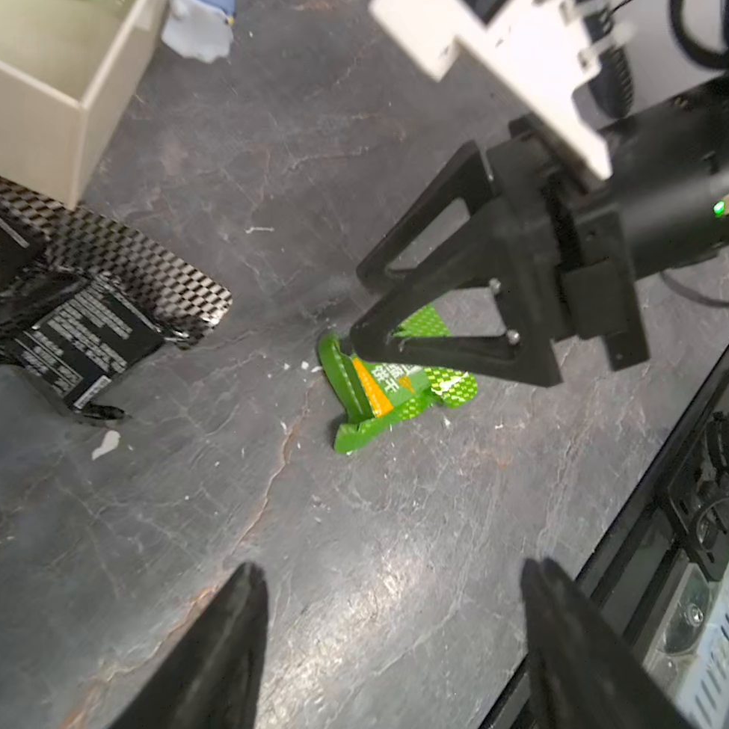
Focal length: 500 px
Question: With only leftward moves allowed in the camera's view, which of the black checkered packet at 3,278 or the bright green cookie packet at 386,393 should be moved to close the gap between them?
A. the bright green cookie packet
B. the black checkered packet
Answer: A

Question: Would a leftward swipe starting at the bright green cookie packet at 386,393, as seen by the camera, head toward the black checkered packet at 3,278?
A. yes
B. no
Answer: A

